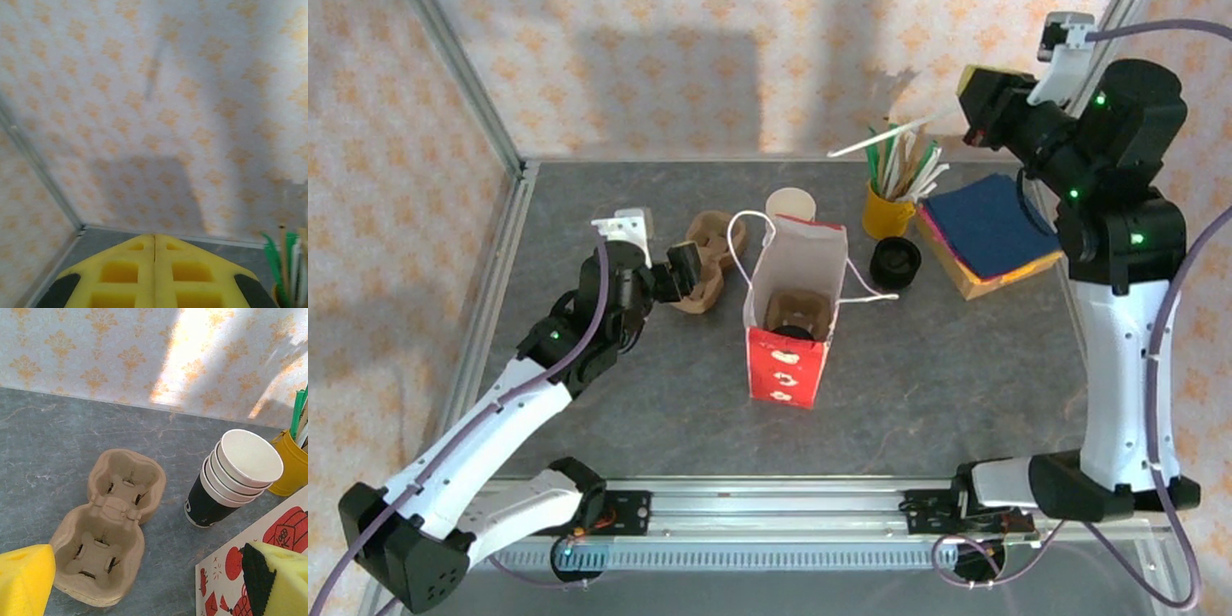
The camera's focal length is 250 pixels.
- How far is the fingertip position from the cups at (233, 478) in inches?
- It measures 9.5 inches.
